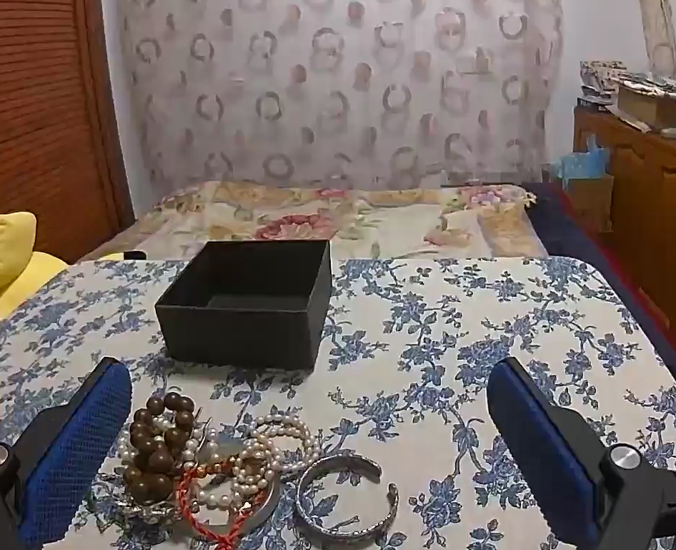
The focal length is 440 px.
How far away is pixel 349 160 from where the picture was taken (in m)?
2.211

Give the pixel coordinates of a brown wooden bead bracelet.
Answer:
[154, 437]

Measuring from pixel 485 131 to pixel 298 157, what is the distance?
0.979m

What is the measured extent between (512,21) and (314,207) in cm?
140.7

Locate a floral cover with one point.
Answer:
[348, 216]

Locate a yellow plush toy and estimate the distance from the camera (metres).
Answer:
(3, 274), 0.612 metres

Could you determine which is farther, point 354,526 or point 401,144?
point 401,144

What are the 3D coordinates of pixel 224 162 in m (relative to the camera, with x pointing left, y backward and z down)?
(0.610, -2.256, -0.599)

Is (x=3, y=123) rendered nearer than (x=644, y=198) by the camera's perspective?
Yes

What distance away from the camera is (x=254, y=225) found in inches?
54.27

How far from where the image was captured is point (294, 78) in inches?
79.98

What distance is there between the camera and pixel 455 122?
2066 millimetres

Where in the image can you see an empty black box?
(249,303)

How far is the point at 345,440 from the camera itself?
280 mm

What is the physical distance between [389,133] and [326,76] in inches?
16.91

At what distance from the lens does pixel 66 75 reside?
106.6 centimetres

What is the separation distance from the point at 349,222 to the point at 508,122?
1.226 meters

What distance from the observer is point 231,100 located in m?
2.096

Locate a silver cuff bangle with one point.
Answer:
(346, 503)

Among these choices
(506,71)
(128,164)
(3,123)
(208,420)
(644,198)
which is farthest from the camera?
(128,164)

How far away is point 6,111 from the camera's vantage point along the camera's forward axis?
0.833 meters

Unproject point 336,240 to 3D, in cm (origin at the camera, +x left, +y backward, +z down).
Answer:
(0.5, -124.6, -9.7)

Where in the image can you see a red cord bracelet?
(214,503)
